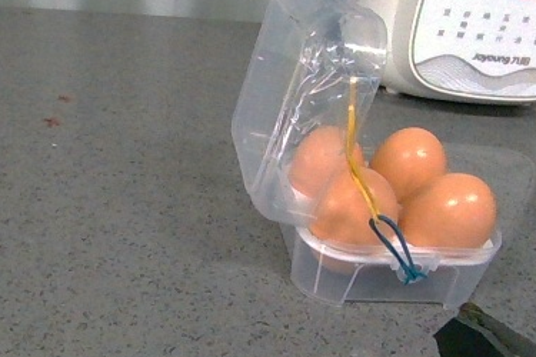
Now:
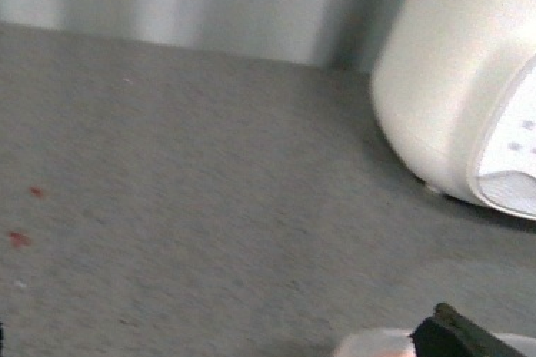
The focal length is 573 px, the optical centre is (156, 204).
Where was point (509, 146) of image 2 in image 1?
[436, 33]
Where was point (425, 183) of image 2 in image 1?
[384, 87]
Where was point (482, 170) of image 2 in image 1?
[419, 57]
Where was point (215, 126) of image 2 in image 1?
[208, 62]
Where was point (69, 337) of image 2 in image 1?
[88, 168]
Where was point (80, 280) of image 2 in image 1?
[96, 141]
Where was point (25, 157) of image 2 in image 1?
[52, 82]
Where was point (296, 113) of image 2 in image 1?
hidden
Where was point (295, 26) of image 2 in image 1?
out of view
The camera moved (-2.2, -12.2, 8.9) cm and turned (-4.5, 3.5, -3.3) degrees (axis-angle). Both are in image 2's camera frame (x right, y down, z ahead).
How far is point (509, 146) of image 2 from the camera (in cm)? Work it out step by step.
In image 1: (436, 33)
Lens distortion: small
With the camera's turn undone = (436, 33) rotated by (4.5, -3.5, 3.3) degrees = (411, 4)
Disparity in y = 4 - 146 = -142 px
Pixels from centre = 4 - 204 = -200 px
Depth = (focal length × move down - pixels from centre × move ahead) / disparity = (573 × (-12.2) - (-200) × 8.9) / (-142) = (-6990.6 - (-1780)) / (-142) = -5210.6 / (-142) = 36.7 cm
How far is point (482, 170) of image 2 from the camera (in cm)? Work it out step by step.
In image 1: (419, 57)
Lens distortion: small
With the camera's turn undone = (419, 57) rotated by (4.5, -3.5, 3.3) degrees = (392, 27)
Disparity in y = 27 - 170 = -143 px
Pixels from centre = 27 - 204 = -177 px
Depth = (focal length × move down - pixels from centre × move ahead) / disparity = (573 × (-12.2) - (-177) × 8.9) / (-143) = (-6990.6 - (-1575.3)) / (-143) = -5415.3 / (-143) = 37.9 cm
